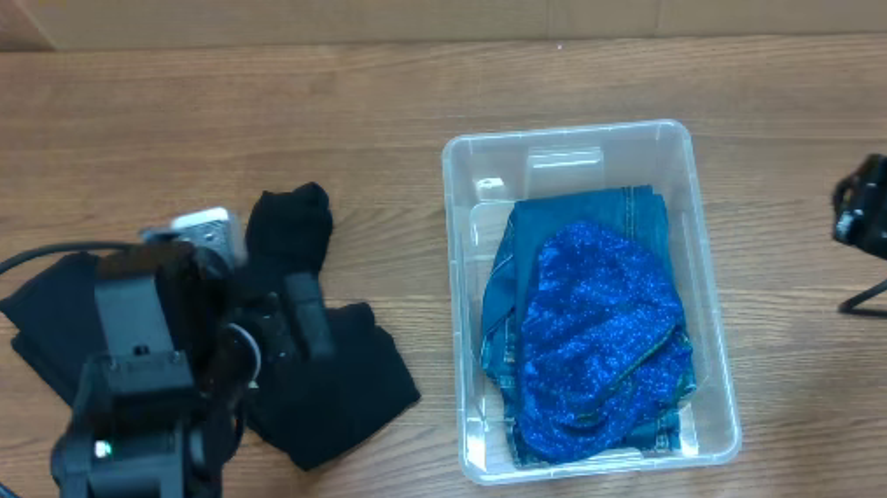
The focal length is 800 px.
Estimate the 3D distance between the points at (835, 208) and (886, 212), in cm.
7.9
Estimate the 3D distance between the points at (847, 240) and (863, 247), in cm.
2.7
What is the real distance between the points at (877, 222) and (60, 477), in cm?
53.5
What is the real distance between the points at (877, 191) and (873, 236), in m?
0.04
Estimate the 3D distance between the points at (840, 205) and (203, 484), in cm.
50.1
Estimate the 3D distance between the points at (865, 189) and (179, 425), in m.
0.48
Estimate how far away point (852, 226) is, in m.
0.59
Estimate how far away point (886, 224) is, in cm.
56.4
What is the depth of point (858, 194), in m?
0.58
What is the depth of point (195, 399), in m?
0.46
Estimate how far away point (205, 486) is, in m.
0.46
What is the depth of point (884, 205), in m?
0.56
